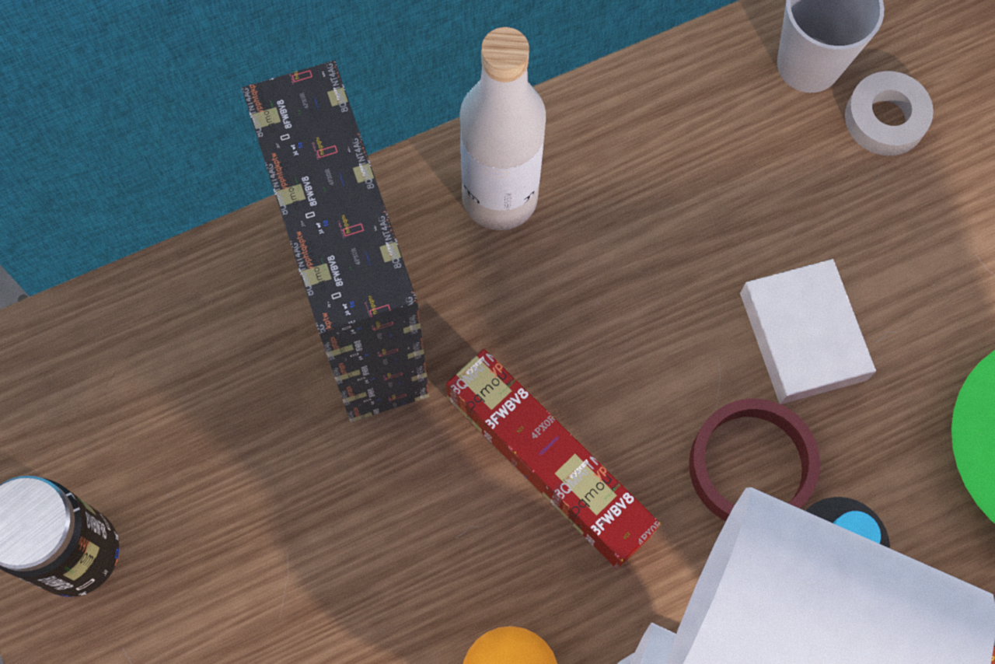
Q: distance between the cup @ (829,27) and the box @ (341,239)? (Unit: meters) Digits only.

0.492

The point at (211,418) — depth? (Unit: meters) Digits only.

1.043

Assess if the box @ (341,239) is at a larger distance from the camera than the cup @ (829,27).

no

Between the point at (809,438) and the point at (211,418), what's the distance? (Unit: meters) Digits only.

0.443

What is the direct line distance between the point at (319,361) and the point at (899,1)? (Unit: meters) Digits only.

0.565

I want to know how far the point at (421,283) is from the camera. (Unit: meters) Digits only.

1.079

